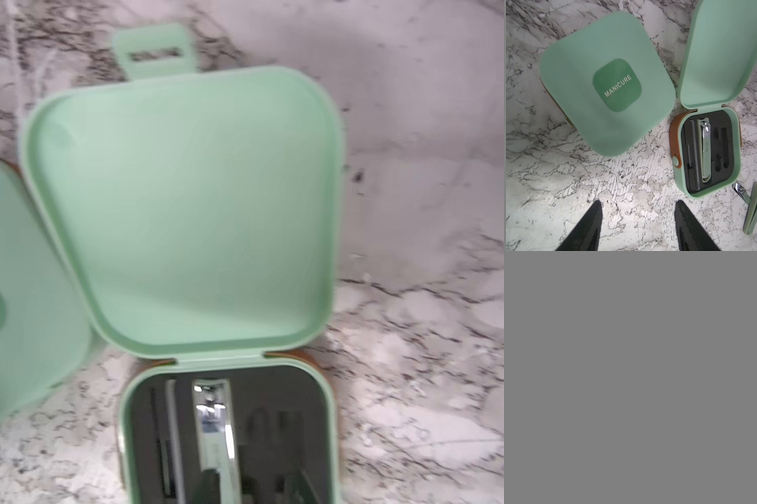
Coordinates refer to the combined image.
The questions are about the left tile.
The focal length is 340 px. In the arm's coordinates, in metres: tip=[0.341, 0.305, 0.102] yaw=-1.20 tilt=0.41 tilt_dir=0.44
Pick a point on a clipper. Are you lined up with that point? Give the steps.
Clipper: pixel (213, 424)
Going straight down, the gripper lands at: (262, 399)
Error right in the picture ≈ -0.024 m
Error up in the picture ≈ -0.012 m
Picture right, in the arm's axes = (cos(yaw), sin(yaw)) = (cos(-1.20), sin(-1.20)) = (0.362, -0.932)
Picture up, in the arm's axes = (-sin(yaw), cos(yaw)) = (0.932, 0.362)
Move = error right · picture right + error up · picture up = -0.024 · (0.362, -0.932) + (-0.012) · (0.932, 0.362) = (-0.020, 0.018) m
Goal = tip + move = (0.341, 0.305) + (-0.020, 0.018) = (0.321, 0.323) m
Distance to move = √((-0.020)² + 0.018²) = 0.027 m
Lined up (within 0.02 m)? 0.027 ≥ 0.02, so no
